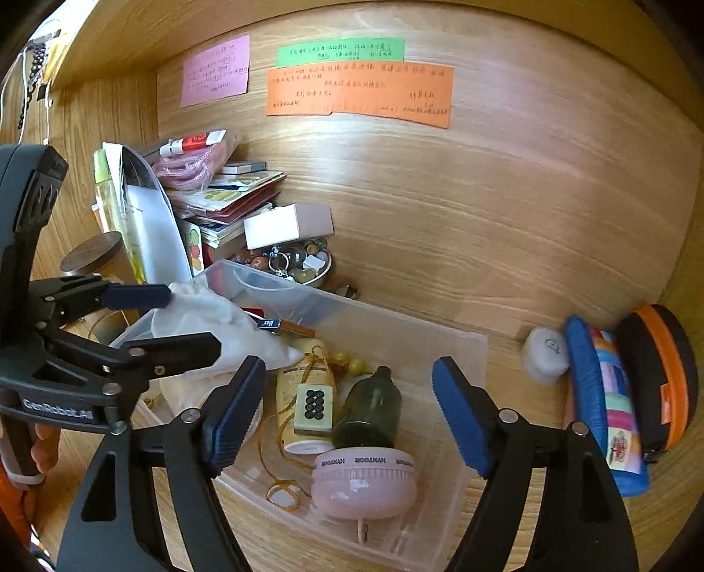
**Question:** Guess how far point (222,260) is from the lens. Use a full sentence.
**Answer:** The range from the camera to point (222,260) is 25.6 cm.

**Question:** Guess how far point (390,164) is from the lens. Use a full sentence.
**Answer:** The range from the camera to point (390,164) is 25.0 cm.

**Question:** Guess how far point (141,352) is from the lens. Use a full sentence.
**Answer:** The range from the camera to point (141,352) is 8.6 cm.

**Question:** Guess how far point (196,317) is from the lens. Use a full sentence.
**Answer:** The range from the camera to point (196,317) is 17.6 cm.

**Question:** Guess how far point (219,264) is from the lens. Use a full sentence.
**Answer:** The range from the camera to point (219,264) is 25.2 cm.

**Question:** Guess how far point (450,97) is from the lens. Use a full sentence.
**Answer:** The range from the camera to point (450,97) is 18.7 cm.

